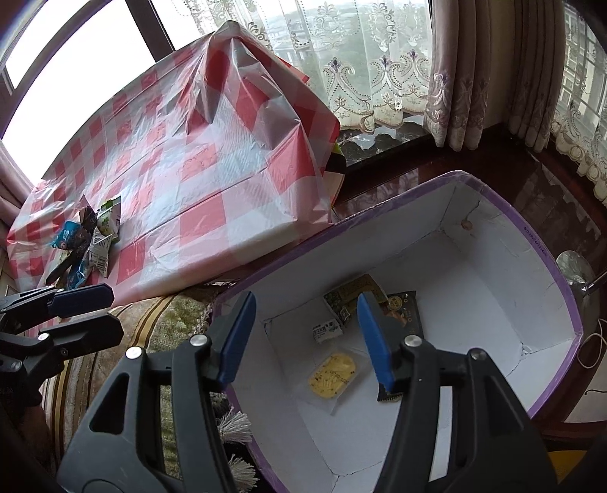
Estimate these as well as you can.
**Estimate the distance from the camera to the surface at column 253, row 367. Use inches. Leave out the unit.**
8.2

**Say the depth of the surface at column 291, row 86. Use inches. Leave out the unit.**
12.4

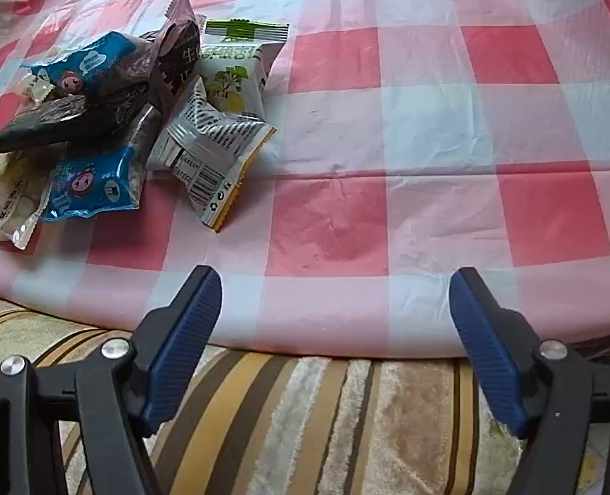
**Estimate the distance from the camera to the surface at column 64, row 37. Use inches. Leave out the unit.**
12.3

**Say the depth of the surface at column 338, row 376. Use inches. Leave out the unit.**
5.7

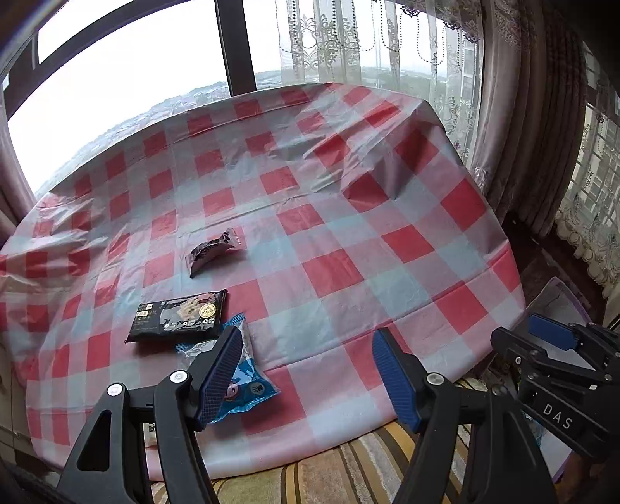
**Estimate the distance from the camera to the surface at column 292, row 159. Use inches. Leave out the unit.**
16.4

**Say the depth of the surface at column 199, row 112. Use inches. Leave out the unit.**
16.5

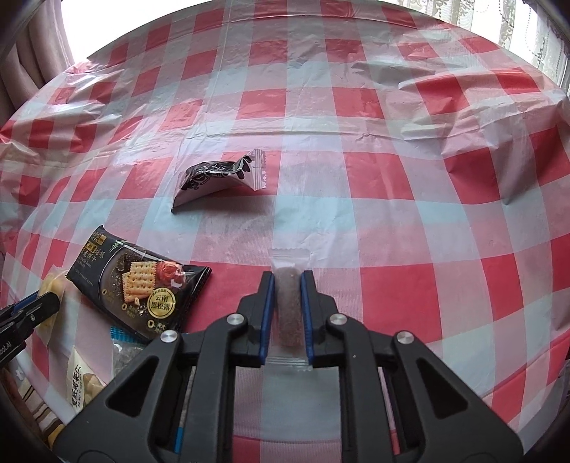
**Estimate the distance from the camera to the surface at column 298, row 102. Use inches. Leave out the unit.**
8.8

**Say the depth of the surface at column 249, row 350. Use inches. Leave out the unit.**
2.8

